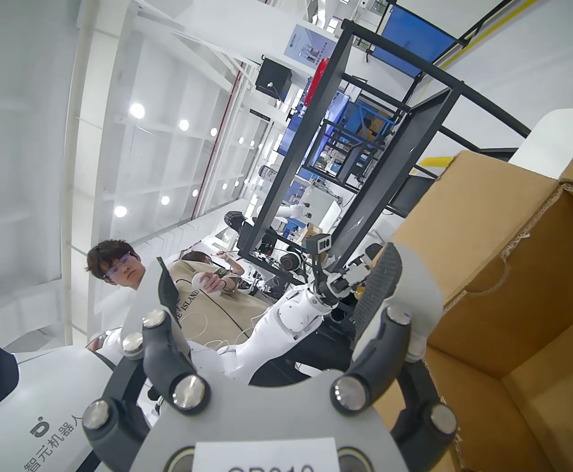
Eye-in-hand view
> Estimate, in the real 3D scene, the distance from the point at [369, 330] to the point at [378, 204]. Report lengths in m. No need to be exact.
0.64
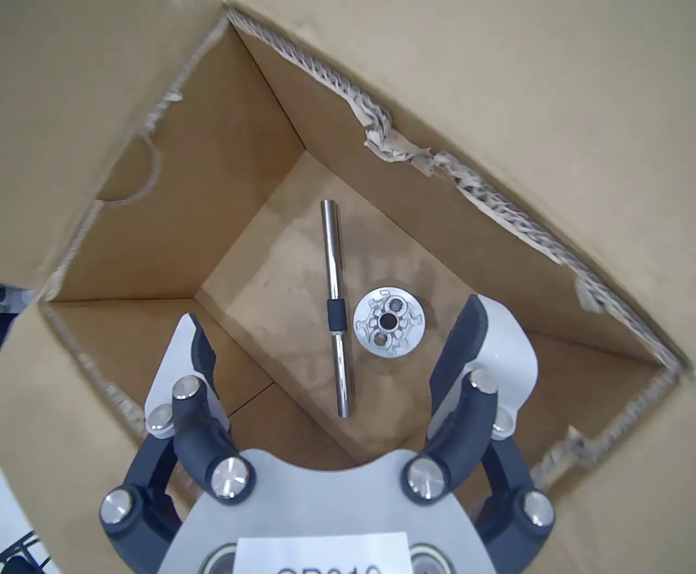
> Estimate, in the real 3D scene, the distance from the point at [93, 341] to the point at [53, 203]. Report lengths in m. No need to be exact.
0.10
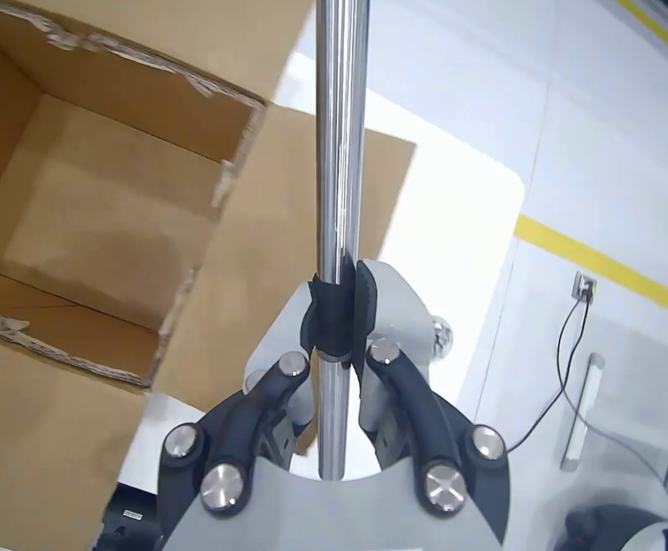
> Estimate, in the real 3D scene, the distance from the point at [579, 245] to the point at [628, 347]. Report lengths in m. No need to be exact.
0.50
